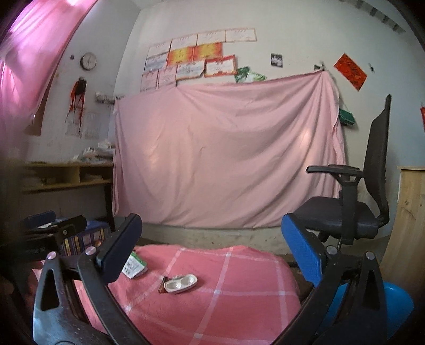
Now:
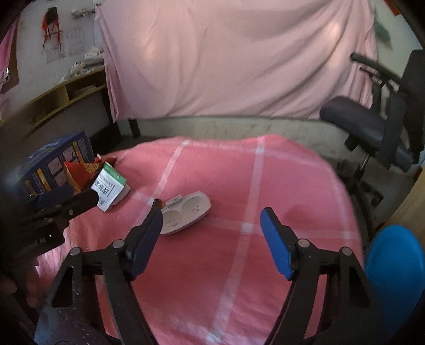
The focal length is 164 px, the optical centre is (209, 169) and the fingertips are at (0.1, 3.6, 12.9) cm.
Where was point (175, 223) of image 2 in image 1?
[175, 288]
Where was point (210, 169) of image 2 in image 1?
[197, 263]
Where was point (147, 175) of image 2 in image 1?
[158, 264]
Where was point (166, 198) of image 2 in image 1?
[171, 276]
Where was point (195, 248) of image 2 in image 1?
[187, 300]
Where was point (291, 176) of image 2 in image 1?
[246, 267]
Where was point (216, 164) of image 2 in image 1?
[201, 261]
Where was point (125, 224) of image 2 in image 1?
[145, 286]
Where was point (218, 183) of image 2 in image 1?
[202, 270]
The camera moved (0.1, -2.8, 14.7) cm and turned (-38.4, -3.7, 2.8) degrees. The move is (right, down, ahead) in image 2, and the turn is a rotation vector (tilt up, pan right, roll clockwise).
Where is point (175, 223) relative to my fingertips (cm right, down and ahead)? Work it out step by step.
Match in image 1: (175, 288)
Lens distortion: too large to triangulate
Estimated depth: about 13.8 cm
Right of the camera: about -3.0 cm
Down from the camera: about 4.9 cm
Offset = (right, down, depth) - fingertips = (-3.0, 4.9, 13.8) - (0.1, 3.6, 12.9) = (-3.1, 1.3, 0.9) cm
If I closed now, would that point be between the fingertips? maybe
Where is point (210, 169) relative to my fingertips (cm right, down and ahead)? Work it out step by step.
Match in image 1: (197, 263)
Lens distortion: too large to triangulate
Estimated depth: about 19.1 cm
Right of the camera = (x - centre x) * depth / focal length = (210 - 209) * 19.1 / 164 = 0.1 cm
Down from the camera = (y - centre y) * depth / focal length = (169 - 169) * 19.1 / 164 = 0.0 cm
Offset = (right, down, depth) - fingertips = (0.1, 0.0, 19.1) - (0.1, 3.6, 12.9) = (0.0, -3.6, 6.2) cm
If I closed now, would that point be between the fingertips? no
